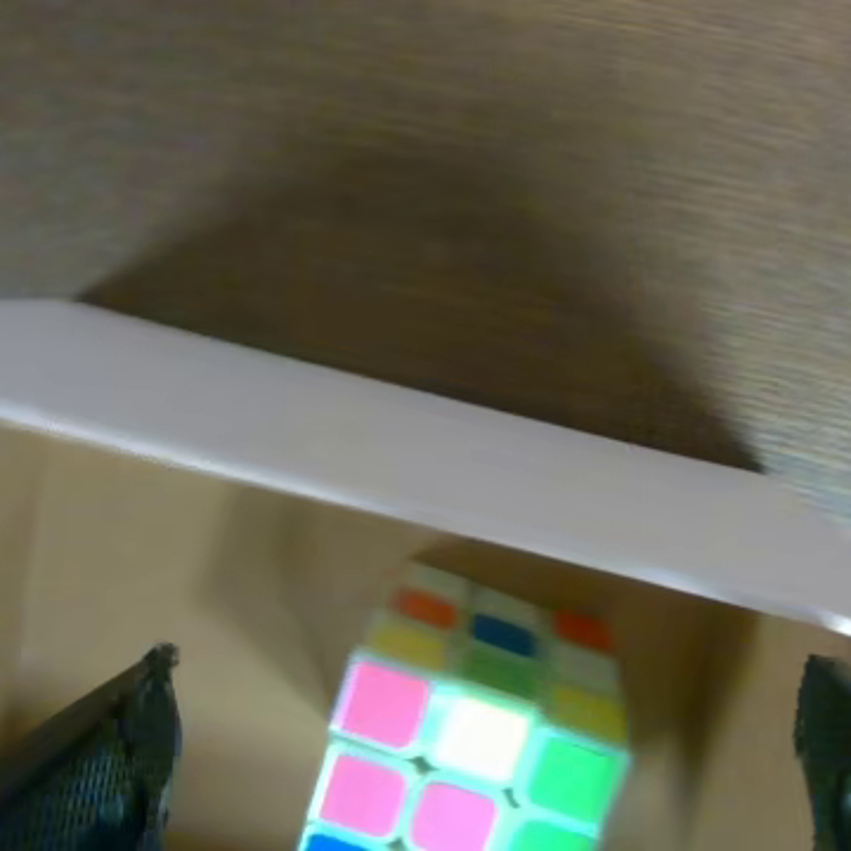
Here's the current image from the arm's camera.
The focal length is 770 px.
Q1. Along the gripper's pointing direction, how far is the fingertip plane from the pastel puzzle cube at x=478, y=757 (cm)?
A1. About 3.5 centimetres.

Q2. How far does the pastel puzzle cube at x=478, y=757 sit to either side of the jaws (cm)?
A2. Right 0.2 centimetres.

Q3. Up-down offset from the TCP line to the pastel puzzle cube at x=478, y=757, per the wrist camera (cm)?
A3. Down 4.8 centimetres.

